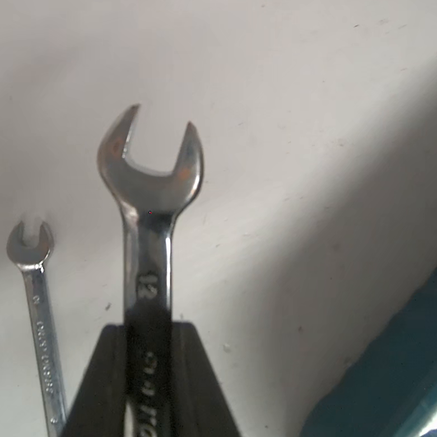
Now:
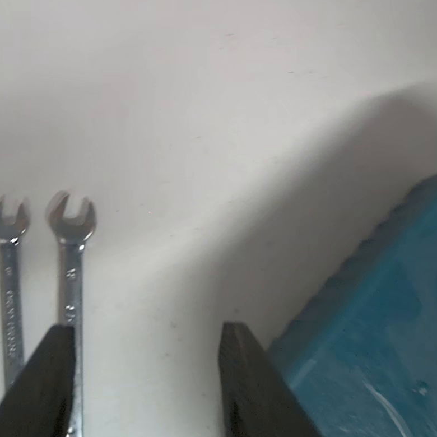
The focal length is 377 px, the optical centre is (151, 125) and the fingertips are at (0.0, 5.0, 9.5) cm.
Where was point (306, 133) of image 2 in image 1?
[377, 106]
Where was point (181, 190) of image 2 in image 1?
[224, 191]
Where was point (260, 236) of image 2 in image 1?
[326, 240]
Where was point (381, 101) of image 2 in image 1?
out of view
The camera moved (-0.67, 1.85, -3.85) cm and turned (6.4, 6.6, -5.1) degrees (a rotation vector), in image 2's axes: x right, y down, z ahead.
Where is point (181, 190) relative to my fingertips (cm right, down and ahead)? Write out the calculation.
Same point in image 1: (224, 191)
Lens distortion: small
With the camera's turn undone = (224, 191) rotated by (-6.4, -6.6, 5.1) degrees = (173, 239)
Disparity in y = 239 - 190 = 49 px
Pixels from centre = 239 - 125 = 114 px
Depth = (focal length × move down - pixels from centre × move ahead) / disparity = (377 × 1.85 - 114 × (-3.85)) / 49 = (697.45 - (-438.9)) / 49 = 1136.35 / 49 = 23.2 cm
Right of the camera ≈ 1.8 cm
Down from the camera ≈ 3.8 cm
Offset = (right, down, depth) - fingertips = (1.8, 3.8, 23.2) - (0.0, 5.0, 9.5) = (1.8, -1.2, 13.7) cm
Between the fingers? no
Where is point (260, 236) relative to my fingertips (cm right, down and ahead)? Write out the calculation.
Same point in image 1: (326, 240)
Lens distortion: small
With the camera's turn undone = (326, 240) rotated by (-6.4, -6.6, 5.1) degrees = (269, 295)
Disparity in y = 295 - 236 = 59 px
Pixels from centre = 295 - 125 = 170 px
Depth = (focal length × move down - pixels from centre × move ahead) / disparity = (377 × 1.85 - 170 × (-3.85)) / 59 = (697.45 - (-654.5)) / 59 = 1351.95 / 59 = 22.9 cm
Right of the camera ≈ 6.6 cm
Down from the camera ≈ 6.3 cm
Offset = (right, down, depth) - fingertips = (6.6, 6.3, 22.9) - (0.0, 5.0, 9.5) = (6.6, 1.3, 13.4) cm
Between the fingers? no
